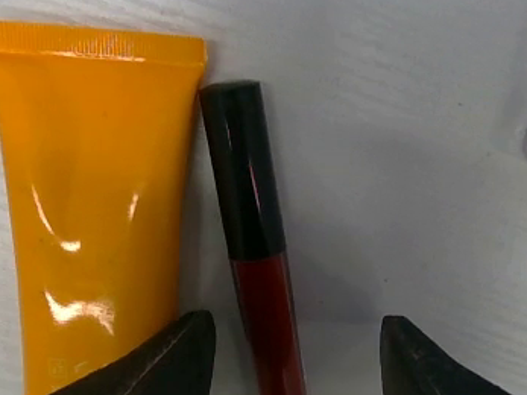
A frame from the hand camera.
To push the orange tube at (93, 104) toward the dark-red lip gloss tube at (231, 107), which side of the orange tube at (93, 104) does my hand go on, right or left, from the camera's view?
left

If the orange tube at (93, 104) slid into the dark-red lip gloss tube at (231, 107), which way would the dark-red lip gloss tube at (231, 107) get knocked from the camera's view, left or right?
right

